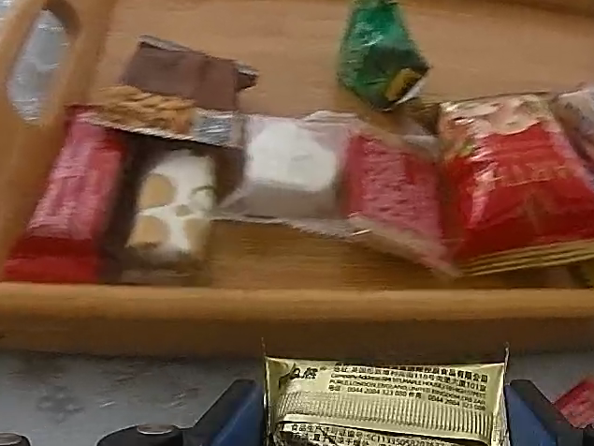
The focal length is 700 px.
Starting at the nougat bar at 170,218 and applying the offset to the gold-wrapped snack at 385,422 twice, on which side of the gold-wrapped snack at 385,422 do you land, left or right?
Right
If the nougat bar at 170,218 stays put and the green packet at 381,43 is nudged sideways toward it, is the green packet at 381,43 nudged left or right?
Left
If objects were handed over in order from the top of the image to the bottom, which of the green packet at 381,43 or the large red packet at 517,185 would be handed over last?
The large red packet
